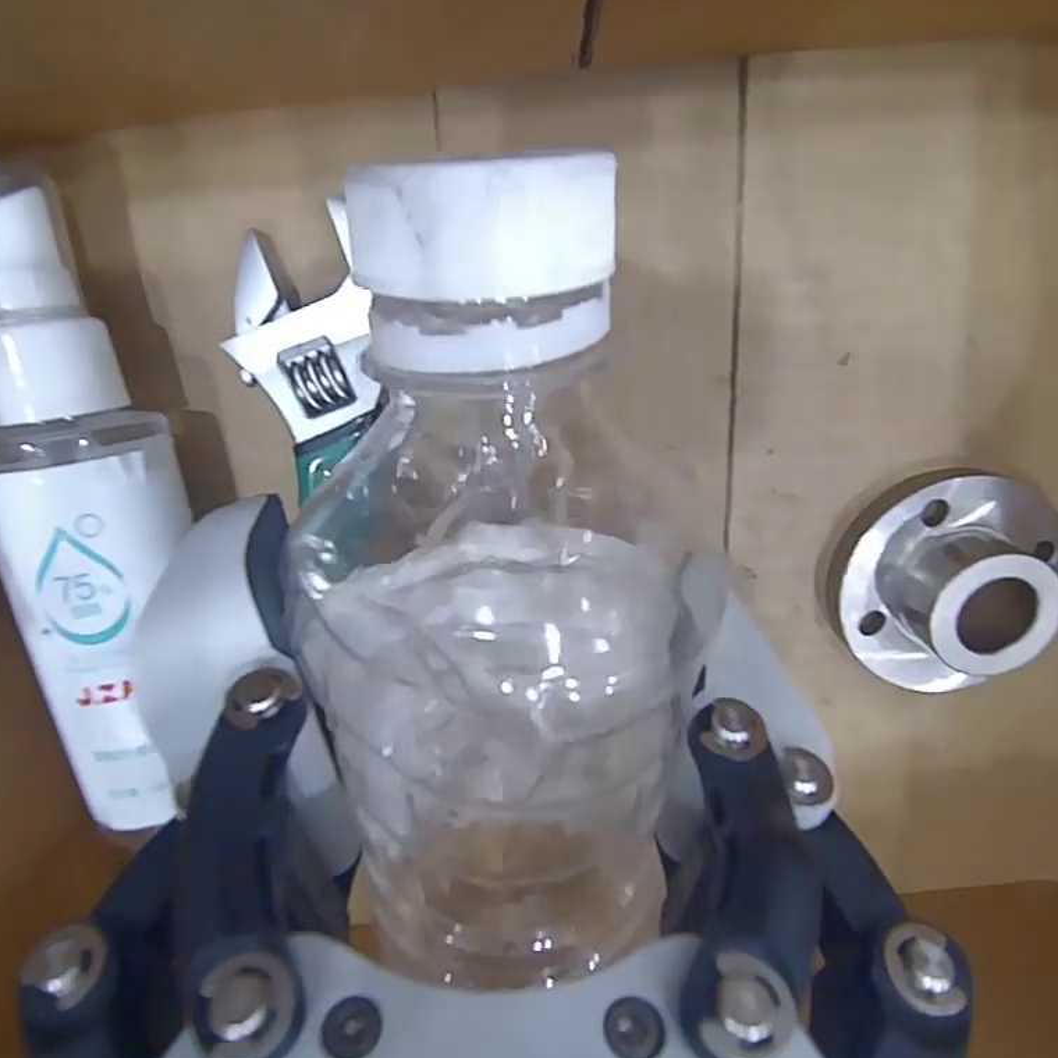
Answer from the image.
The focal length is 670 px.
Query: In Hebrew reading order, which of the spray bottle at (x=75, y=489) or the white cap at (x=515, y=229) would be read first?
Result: the white cap
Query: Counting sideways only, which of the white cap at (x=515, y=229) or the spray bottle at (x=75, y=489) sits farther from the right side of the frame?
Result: the spray bottle
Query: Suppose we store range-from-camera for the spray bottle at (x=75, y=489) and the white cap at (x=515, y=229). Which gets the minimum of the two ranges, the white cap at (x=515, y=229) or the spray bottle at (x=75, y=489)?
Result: the white cap
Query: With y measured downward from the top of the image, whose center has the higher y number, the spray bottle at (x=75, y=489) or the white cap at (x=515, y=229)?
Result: the spray bottle
